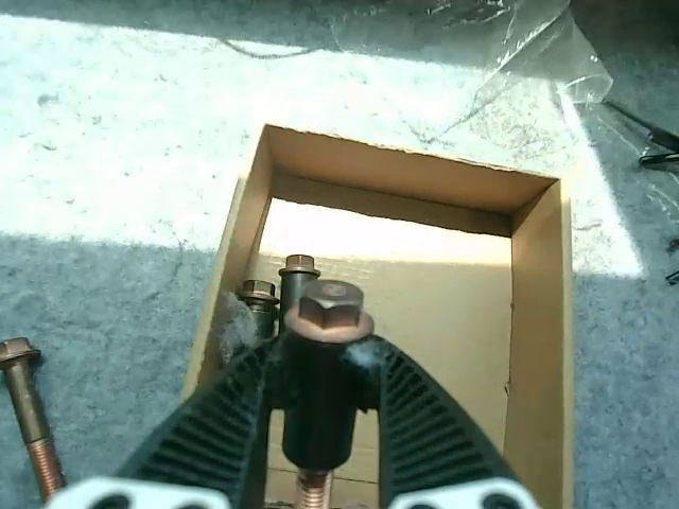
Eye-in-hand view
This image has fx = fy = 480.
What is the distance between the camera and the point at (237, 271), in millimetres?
218 mm
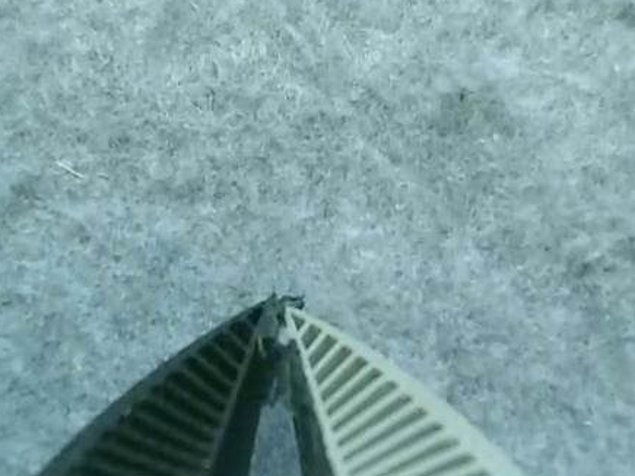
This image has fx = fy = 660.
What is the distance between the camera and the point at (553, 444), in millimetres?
137 mm
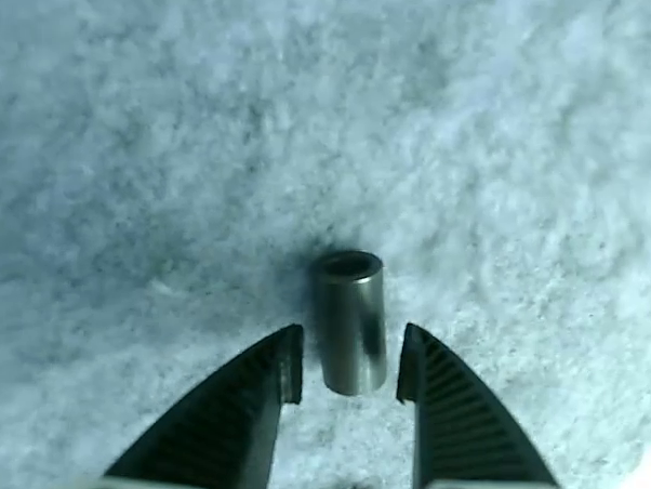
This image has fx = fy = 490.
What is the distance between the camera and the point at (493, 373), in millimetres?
154 mm
